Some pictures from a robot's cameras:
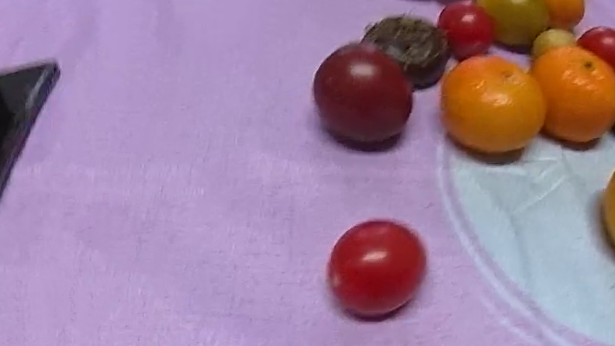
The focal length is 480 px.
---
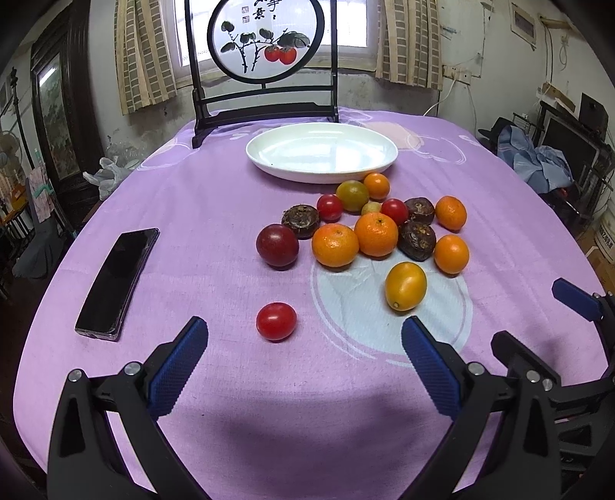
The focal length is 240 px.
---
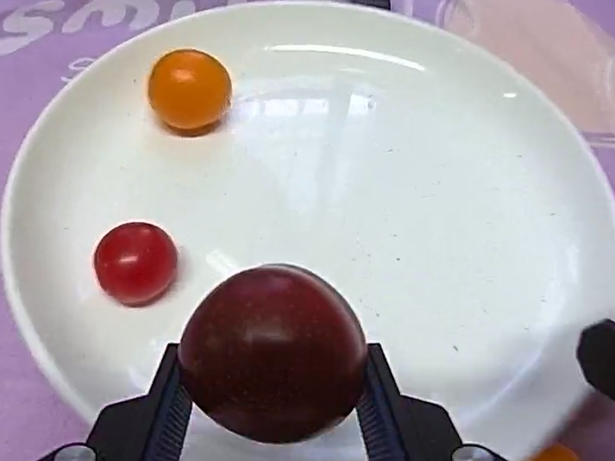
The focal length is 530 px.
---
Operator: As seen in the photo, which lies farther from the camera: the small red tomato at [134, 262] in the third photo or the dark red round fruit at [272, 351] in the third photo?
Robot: small red tomato
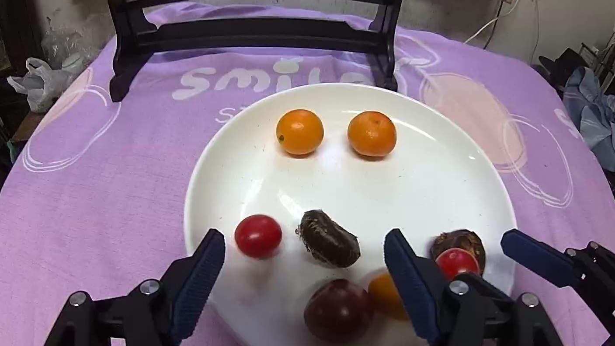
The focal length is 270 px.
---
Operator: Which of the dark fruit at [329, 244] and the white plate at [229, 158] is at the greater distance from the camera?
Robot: white plate
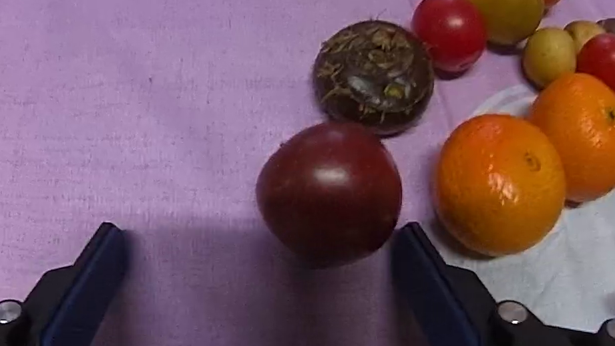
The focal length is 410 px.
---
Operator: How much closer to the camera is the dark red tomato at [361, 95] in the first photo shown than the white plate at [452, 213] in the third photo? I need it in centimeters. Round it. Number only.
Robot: 6
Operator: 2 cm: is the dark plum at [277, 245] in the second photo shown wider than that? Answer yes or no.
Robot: Yes
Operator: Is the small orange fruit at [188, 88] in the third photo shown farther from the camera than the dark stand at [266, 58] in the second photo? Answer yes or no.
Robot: No
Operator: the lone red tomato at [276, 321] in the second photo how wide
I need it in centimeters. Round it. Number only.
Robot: 3
